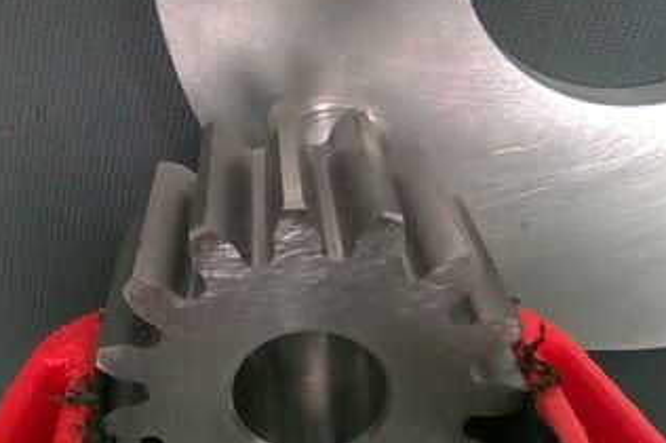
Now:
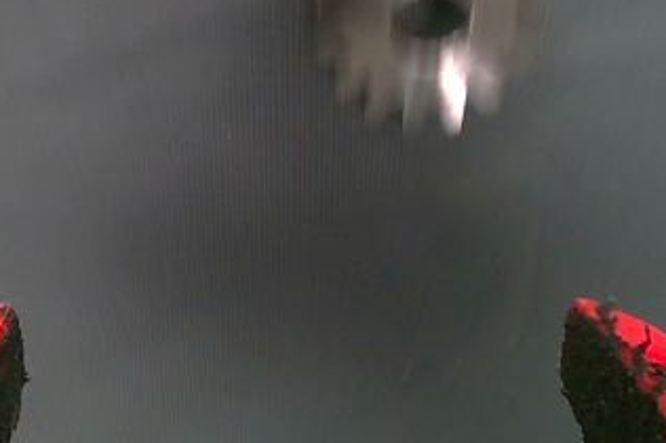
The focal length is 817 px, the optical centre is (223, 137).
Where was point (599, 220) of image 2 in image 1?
out of view
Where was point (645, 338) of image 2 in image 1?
on the gripper
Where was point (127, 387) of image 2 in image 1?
out of view
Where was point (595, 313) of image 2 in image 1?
on the gripper
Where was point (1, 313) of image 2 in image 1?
on the gripper
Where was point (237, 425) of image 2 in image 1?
out of view
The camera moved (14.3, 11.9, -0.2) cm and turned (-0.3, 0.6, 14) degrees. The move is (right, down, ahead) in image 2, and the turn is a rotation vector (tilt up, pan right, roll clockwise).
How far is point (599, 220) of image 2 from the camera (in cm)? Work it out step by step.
Match in image 1: out of view, so can't triangulate
Depth by eye ≈ 19.3 cm
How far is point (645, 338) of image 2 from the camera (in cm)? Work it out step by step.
Match in image 1: it moves with the camera, so can't triangulate
Depth by eye ≈ 8.3 cm
